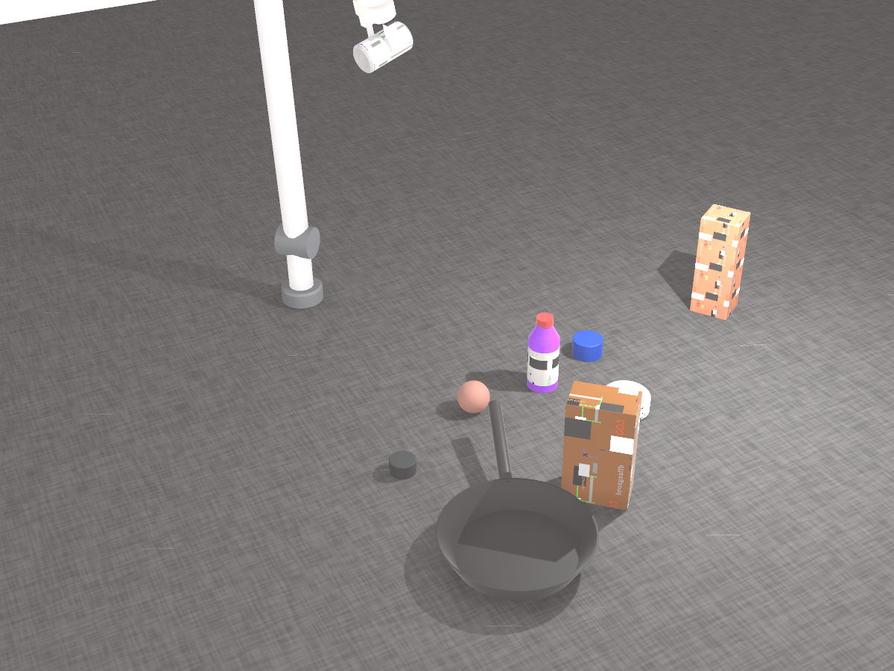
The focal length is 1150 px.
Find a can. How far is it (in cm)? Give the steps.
Position in the image: (380, 48)
Opposite edges: (356, 63), (409, 31)
Size in pixels = sqrt((409 - 356)**2 + (63 - 31)**2) = 62 px
Physical size ~ 13.5 cm
Depth = focal length * physical size / size in pixels = 1150 * 13.5 / 62 = 250.4 cm
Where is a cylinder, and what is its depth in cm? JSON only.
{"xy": [402, 464], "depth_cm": 185.7}
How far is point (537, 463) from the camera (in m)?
1.895
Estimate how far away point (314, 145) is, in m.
2.970
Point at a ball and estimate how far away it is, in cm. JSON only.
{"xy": [473, 397], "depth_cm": 197.5}
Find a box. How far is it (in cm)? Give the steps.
Position in the image: (720, 261)
Opposite edges: (711, 315), (727, 207)
Size in pixels = sqrt((727 - 711)**2 + (315 - 207)**2) = 109 px
Physical size ~ 21.6 cm
Depth = focal length * physical size / size in pixels = 1150 * 21.6 / 109 = 227.9 cm
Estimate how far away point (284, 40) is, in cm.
201.3
